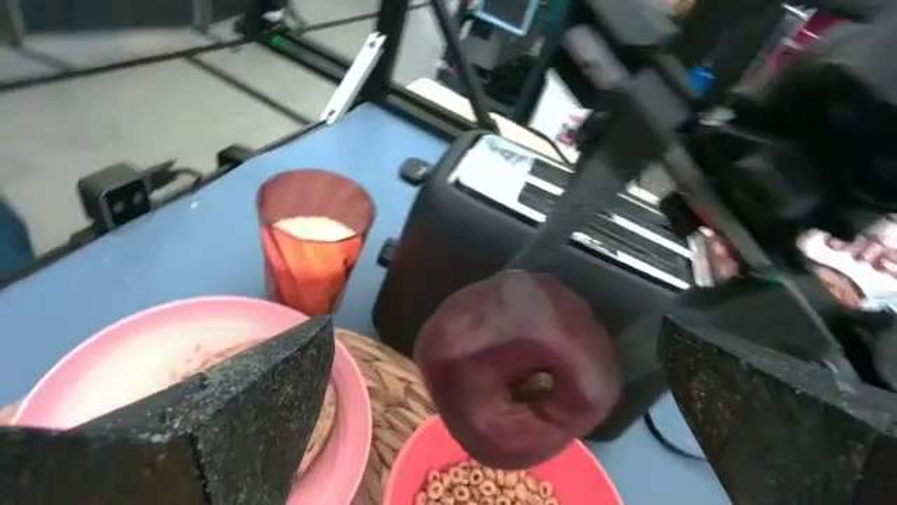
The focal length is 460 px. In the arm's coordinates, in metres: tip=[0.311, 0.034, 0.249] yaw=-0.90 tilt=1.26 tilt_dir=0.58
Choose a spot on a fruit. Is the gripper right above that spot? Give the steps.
Fruit: at (515, 352)
Spot straight below the gripper: (449, 414)
Error right in the image ≈ 0.013 m
Error up in the image ≈ 0.010 m
Image right, in the arm's axes = (cos(yaw), sin(yaw)) = (cos(-0.90), sin(-0.90)) = (0.622, -0.783)
Image up, in the arm's axes = (-sin(yaw), cos(yaw)) = (0.783, 0.622)
Move = error right × image right + error up × image up = 0.013 × (0.622, -0.783) + 0.010 × (0.783, 0.622) = (0.016, -0.004) m
Goal = tip + move = (0.311, 0.034) + (0.016, -0.004) = (0.327, 0.030) m
Length of the move = √(0.016² + (-0.004)²) = 0.016 m
Lined up (within 0.02 m)? 0.016 < 0.02, so yes
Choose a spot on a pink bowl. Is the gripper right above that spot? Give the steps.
Pink bowl: at (430, 450)
Spot straight below the gripper: (449, 414)
Error right in the image ≈ 0.036 m (measured in the arm's xy plane; from this camera angle, the point appears left of the landing spot)
Error up in the image ≈ 0.076 m (measured in the arm's xy plane; from this camera angle, the point appears below the landing spot)
Image right, in the arm's axes = (cos(yaw), sin(yaw)) = (cos(-0.90), sin(-0.90)) = (0.622, -0.783)
Image up, in the arm's axes = (-sin(yaw), cos(yaw)) = (0.783, 0.622)
Move = error right × image right + error up × image up = 0.036 × (0.622, -0.783) + 0.076 × (0.783, 0.622) = (0.082, 0.019) m
Goal = tip + move = (0.311, 0.034) + (0.082, 0.019) = (0.393, 0.053) m
Length of the move = √(0.082² + 0.019²) = 0.084 m
Lined up (within 0.02 m)? 0.084 ≥ 0.02, so no
